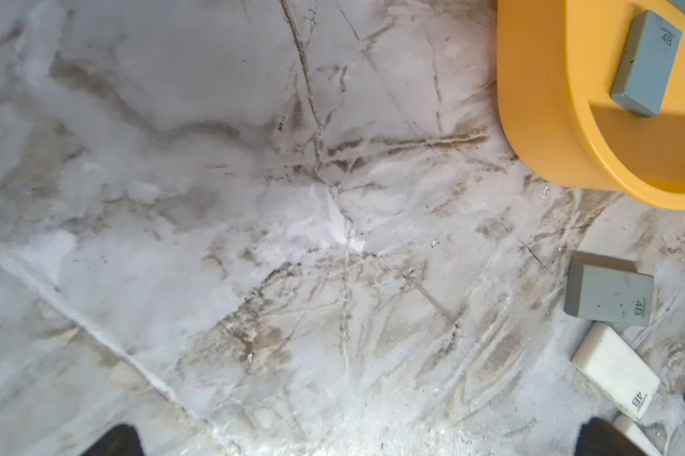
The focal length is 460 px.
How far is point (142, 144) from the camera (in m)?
0.18
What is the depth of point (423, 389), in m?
0.21
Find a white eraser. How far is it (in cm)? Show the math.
Location: (605, 357)
Opposite edges: (584, 338), (649, 401)
Size in pixels = sqrt((649 - 584)^2 + (401 - 338)^2) = 91 px
Actual size ≈ 4.6 cm
Depth = focal length * actual size / size in pixels = 460 * 4.6 / 91 = 23.3 cm
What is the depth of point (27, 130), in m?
0.17
